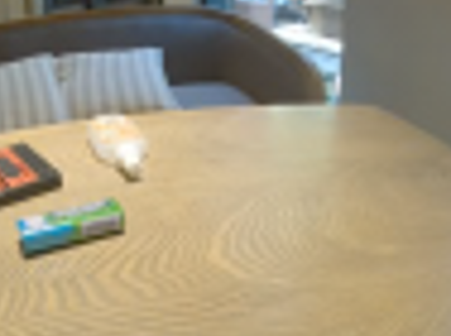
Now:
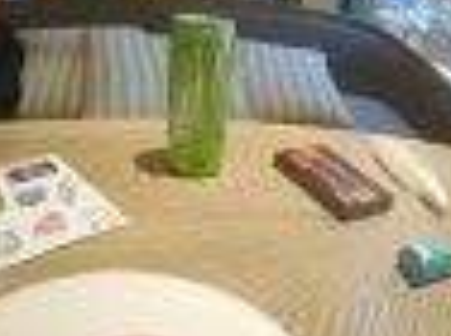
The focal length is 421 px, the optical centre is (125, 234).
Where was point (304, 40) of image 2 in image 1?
[139, 40]
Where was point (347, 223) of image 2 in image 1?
out of view
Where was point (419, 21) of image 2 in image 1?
out of view
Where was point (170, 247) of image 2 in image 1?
out of view
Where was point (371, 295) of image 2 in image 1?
out of view
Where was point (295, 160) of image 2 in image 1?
out of view
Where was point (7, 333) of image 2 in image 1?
out of view
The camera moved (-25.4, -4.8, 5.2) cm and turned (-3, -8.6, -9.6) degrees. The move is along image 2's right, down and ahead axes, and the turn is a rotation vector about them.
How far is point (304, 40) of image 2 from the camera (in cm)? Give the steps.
In image 1: (139, 40)
Lens distortion: too large to triangulate
Estimated depth ≈ 122.9 cm
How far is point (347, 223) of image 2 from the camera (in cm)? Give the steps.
In image 1: out of view, so can't triangulate
Estimated depth ≈ 34.0 cm
